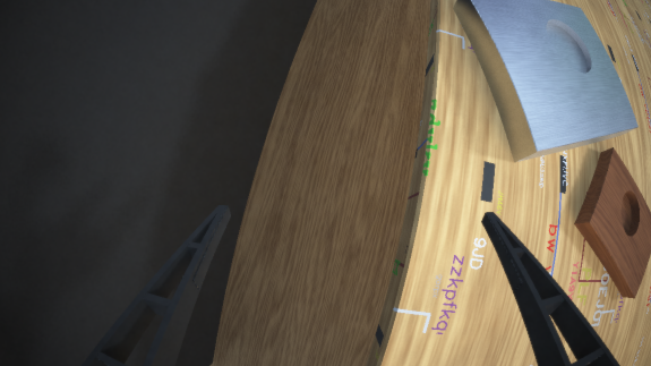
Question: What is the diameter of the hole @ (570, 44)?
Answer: 5.2 centimeters

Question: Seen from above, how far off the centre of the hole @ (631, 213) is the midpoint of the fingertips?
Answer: 22.5 centimeters

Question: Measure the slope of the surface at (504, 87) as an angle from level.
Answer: 90 deg

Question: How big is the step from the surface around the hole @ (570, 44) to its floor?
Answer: 0.6 centimeters

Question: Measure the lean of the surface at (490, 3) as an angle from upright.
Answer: 90 deg

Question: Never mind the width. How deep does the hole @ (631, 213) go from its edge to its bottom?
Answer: 1.0 centimeters

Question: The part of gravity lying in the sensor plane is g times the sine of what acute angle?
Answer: 10 deg

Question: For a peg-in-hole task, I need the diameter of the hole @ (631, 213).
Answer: 3.7 centimeters

